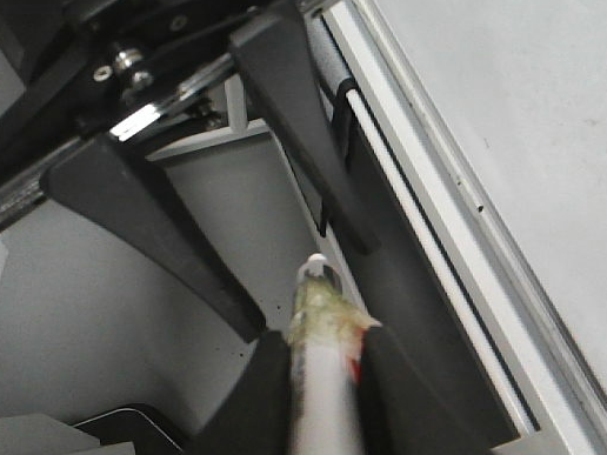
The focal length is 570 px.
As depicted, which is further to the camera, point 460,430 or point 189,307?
point 189,307

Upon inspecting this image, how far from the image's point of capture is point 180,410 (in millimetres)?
1063

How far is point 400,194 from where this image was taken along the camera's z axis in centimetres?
43.9

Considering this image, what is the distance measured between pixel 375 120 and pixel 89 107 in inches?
13.13

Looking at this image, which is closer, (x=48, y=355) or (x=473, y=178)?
(x=473, y=178)

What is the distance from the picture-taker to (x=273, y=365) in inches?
3.76

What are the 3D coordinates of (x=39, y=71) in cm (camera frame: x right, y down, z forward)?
(-7.0, -4.2, 15.8)

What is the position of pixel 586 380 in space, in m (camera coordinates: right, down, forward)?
(0.134, 0.072, 0.270)

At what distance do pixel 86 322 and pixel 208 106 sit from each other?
3.436ft

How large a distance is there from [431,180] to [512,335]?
0.365ft

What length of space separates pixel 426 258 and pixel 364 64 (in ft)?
0.50

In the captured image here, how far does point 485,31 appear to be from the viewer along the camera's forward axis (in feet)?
0.88

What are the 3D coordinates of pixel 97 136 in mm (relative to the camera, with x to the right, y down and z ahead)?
(-54, -24, 155)

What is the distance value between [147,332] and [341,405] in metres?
1.11

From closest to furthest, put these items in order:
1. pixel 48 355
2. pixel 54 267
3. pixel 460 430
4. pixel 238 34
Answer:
pixel 460 430
pixel 238 34
pixel 48 355
pixel 54 267

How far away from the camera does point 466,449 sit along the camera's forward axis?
0.234ft

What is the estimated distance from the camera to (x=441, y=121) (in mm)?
335

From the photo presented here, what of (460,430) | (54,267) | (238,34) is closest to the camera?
(460,430)

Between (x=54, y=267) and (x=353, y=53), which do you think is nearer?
(x=353, y=53)

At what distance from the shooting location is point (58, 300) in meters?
1.17

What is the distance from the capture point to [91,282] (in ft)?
3.90

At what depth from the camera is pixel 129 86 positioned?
0.16m

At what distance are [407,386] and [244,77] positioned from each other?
4.08 inches
